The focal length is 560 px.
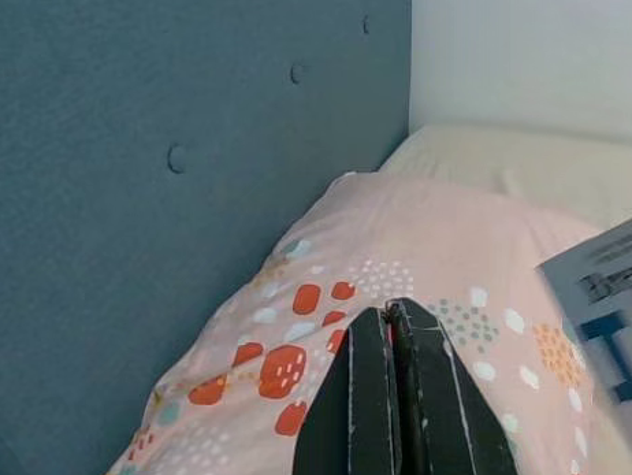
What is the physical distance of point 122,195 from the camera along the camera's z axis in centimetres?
41.1

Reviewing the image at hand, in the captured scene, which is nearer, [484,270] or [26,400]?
[26,400]

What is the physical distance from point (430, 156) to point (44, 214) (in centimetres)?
68.6

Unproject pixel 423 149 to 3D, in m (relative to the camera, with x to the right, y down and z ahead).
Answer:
(0.185, -0.150, 0.945)

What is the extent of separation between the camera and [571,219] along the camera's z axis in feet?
2.16

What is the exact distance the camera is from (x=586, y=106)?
2.973ft

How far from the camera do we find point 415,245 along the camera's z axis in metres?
0.56

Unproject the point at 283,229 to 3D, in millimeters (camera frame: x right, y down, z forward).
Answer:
(-37, -10, 665)

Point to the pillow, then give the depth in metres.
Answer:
(430, 256), 0.542 metres

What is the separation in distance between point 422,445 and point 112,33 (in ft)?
1.21

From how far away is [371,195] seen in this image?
657 mm

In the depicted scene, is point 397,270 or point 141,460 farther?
point 397,270

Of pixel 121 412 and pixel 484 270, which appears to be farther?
pixel 484 270

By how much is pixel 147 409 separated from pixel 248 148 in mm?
254

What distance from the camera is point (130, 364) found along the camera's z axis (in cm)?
45.9

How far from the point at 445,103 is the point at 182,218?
2.185 ft

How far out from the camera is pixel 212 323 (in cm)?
50.9

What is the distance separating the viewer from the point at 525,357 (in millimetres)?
457
